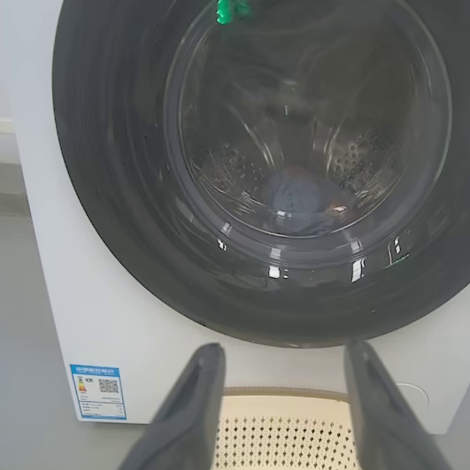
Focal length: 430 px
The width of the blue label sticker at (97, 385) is 7 centimetres.
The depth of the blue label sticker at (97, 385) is 58 centimetres.
